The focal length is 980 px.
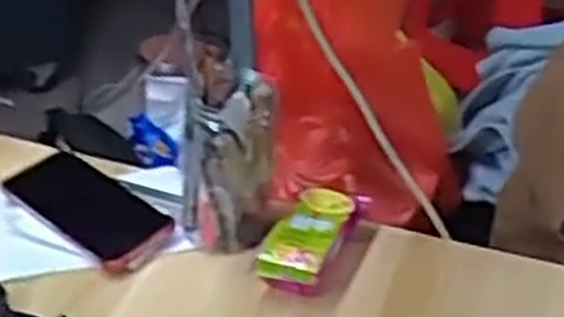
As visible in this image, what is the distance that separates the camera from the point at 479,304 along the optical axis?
85.6 centimetres

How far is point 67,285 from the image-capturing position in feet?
2.776

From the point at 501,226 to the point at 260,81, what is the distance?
29.0 cm

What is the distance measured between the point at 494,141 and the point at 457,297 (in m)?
0.268

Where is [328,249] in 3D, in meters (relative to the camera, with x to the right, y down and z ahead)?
(0.040, 0.077, 0.839)

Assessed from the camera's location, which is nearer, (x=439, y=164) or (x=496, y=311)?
(x=496, y=311)

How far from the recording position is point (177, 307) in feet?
2.726

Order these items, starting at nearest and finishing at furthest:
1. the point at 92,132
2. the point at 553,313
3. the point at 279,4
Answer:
the point at 553,313
the point at 279,4
the point at 92,132

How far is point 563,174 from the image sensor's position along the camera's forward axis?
922 millimetres

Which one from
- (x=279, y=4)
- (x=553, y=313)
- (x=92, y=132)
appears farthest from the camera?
(x=92, y=132)

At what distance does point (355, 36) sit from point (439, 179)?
0.189 metres

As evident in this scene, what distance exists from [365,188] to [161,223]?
0.921ft

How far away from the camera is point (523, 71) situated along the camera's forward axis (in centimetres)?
115.1

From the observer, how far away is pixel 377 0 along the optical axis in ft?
3.356

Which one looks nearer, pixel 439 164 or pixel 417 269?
pixel 417 269

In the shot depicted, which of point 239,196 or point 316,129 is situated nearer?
point 239,196

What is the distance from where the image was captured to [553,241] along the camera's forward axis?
0.962m

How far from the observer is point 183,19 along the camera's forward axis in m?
0.810

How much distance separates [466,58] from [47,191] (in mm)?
1472

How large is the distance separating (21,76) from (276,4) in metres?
1.494

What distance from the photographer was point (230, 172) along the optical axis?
0.843m

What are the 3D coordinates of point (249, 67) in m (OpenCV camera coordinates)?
(-0.029, -0.081, 0.876)

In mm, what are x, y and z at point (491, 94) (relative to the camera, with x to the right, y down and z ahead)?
(255, -77, 1178)
